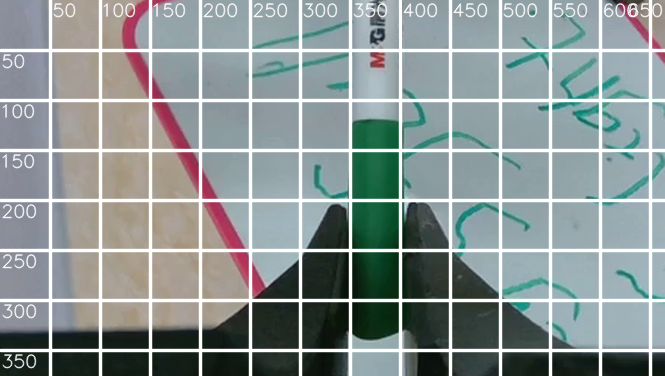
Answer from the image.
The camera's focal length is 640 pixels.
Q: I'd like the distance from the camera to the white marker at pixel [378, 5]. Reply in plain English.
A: The white marker at pixel [378, 5] sits about 125 mm away.
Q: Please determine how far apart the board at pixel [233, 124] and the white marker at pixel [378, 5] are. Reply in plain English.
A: Straight line: 179 mm.
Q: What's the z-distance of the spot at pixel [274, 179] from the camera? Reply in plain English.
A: Around 288 mm.
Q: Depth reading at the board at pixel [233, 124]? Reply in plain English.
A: Depth: 295 mm.
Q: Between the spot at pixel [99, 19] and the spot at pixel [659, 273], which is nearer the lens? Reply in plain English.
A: The spot at pixel [659, 273] is the nearer one.
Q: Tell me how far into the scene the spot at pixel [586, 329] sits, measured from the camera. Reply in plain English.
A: Maybe 287 mm.
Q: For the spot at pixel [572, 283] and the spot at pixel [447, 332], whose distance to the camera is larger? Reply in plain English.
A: The spot at pixel [572, 283], it's more distant.
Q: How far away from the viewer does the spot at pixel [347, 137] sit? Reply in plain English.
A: Approximately 303 mm.
